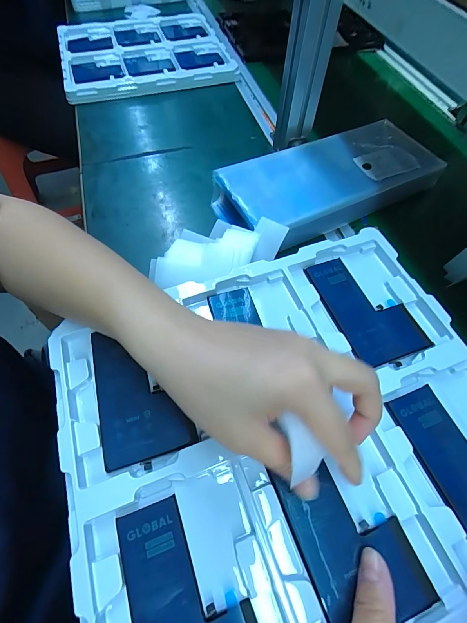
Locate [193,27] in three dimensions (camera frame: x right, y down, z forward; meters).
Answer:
(-0.085, -0.608, 0.664)

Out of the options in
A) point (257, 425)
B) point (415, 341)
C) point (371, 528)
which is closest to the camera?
point (257, 425)

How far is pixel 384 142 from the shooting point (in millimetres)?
441

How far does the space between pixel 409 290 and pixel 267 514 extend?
221mm

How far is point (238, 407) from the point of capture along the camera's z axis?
163 mm

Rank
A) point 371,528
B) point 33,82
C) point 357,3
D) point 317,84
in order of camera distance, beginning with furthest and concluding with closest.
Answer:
point 33,82 > point 317,84 > point 357,3 > point 371,528

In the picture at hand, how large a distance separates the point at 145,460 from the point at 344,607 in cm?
14.6

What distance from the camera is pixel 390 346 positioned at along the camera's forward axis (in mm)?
261

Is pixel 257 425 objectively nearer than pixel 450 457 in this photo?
Yes

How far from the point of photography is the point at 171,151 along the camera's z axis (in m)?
0.487

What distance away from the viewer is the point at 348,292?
0.933 feet

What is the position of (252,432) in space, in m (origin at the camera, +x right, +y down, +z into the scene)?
(0.010, 0.065, 0.167)

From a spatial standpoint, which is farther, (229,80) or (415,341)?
(229,80)

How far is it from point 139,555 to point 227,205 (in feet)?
1.240

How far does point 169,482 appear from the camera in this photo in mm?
212

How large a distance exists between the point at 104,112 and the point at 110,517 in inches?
23.60

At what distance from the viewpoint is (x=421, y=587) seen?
185mm

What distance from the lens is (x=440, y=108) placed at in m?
0.574

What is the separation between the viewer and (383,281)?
11.57 inches

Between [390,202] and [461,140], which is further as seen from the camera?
[461,140]

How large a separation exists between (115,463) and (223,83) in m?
0.657

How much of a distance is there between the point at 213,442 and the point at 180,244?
23.4 cm

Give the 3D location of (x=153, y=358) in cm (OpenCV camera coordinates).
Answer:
(-4.5, 2.6, 17.4)
